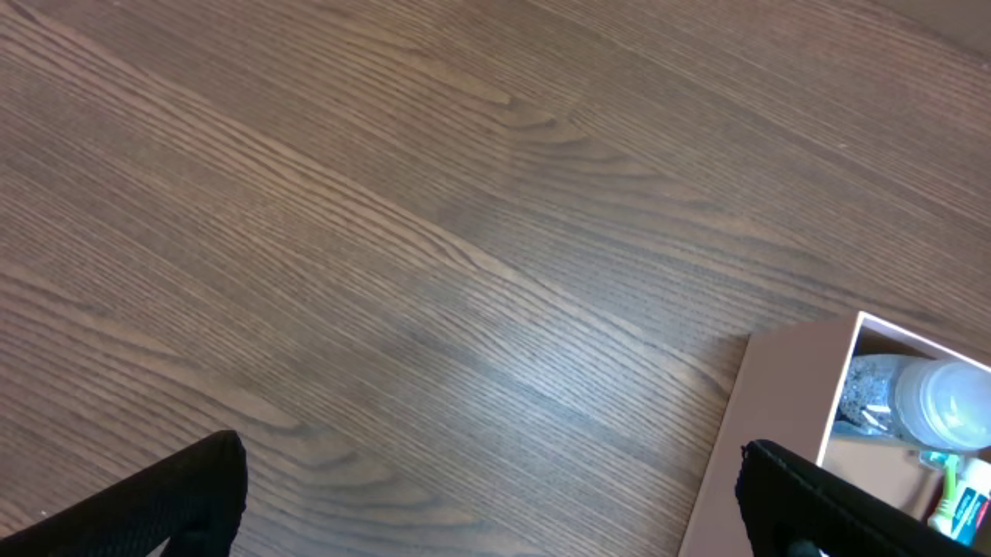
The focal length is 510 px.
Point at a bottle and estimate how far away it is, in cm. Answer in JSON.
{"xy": [914, 399], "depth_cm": 24.2}
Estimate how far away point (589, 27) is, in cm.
41.7
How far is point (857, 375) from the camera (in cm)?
26.4
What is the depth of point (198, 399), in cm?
32.5
